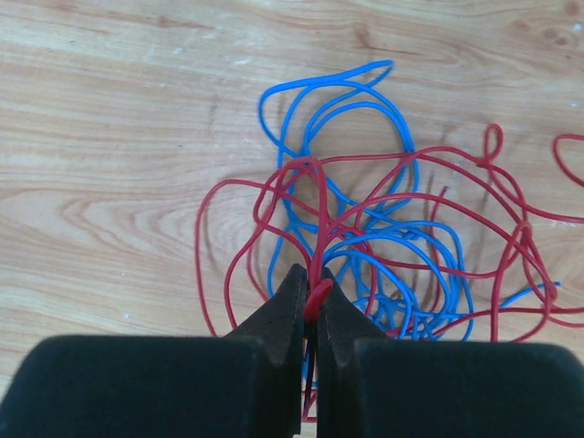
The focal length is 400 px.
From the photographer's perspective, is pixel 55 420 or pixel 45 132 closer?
pixel 55 420

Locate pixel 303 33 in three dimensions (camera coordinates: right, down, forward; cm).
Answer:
(0.4, -7.1, 15.0)

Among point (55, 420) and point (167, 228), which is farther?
point (167, 228)

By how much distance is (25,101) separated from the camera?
0.17 meters

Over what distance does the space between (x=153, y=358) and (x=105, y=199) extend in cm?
15.9

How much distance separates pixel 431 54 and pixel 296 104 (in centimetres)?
5.5

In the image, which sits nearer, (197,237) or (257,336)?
(257,336)

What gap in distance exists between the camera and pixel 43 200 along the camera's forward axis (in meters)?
0.18

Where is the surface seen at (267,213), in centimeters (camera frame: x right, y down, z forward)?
(-1.0, -0.3, 16.9)

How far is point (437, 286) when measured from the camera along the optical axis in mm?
175

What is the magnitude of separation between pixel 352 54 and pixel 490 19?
0.05 m

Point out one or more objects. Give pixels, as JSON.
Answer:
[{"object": "blue cable", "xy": [333, 78]}, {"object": "red cable", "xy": [320, 228]}]

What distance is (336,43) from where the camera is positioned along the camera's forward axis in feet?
0.49

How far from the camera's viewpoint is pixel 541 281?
17.1 cm

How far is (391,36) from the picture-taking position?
0.485 feet

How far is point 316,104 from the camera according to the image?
0.16 meters

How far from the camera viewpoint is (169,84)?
15.9 cm

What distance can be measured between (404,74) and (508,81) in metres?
0.04
